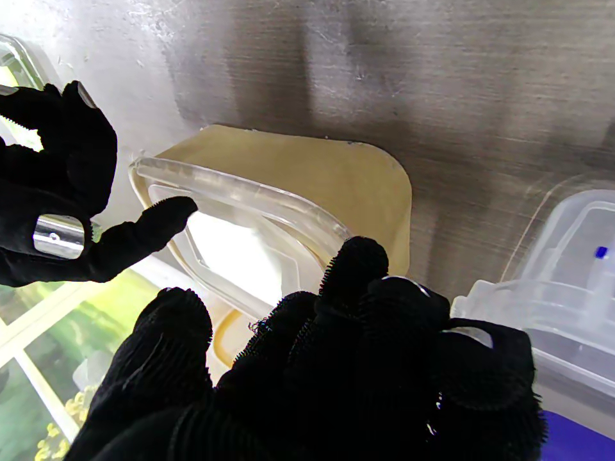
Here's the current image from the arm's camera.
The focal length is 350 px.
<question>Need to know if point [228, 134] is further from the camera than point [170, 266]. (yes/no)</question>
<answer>no</answer>
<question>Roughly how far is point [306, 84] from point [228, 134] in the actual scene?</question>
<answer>roughly 5.9 centimetres</answer>
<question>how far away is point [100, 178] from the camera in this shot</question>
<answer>roughly 15.9 centimetres</answer>
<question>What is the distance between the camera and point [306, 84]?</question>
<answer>roughly 16.2 centimetres</answer>
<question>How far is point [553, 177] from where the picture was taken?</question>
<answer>roughly 13.1 centimetres</answer>
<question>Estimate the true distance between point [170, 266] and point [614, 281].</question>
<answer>roughly 47.0 centimetres</answer>
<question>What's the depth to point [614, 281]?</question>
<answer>roughly 8.9 centimetres</answer>
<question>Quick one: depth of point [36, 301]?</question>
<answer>roughly 47.1 centimetres</answer>
